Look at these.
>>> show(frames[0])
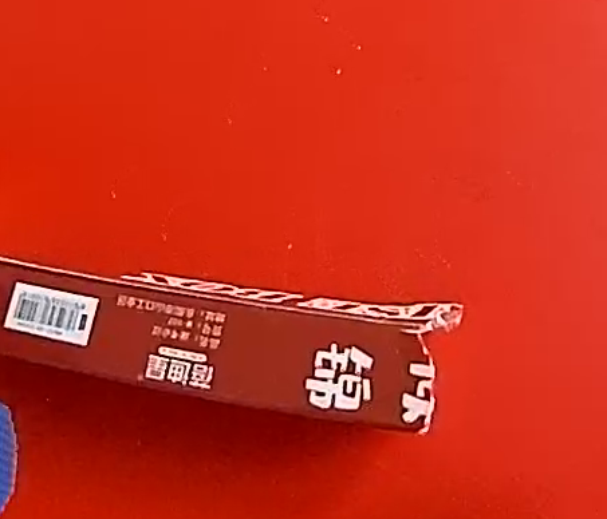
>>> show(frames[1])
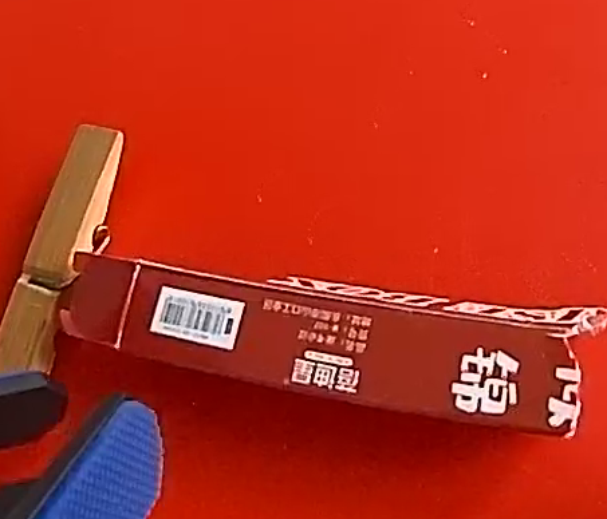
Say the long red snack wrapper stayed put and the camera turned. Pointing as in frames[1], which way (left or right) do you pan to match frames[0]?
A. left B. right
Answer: B.
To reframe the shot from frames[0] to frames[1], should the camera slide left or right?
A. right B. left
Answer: B.
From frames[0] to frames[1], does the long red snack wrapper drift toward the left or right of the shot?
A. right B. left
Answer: A.
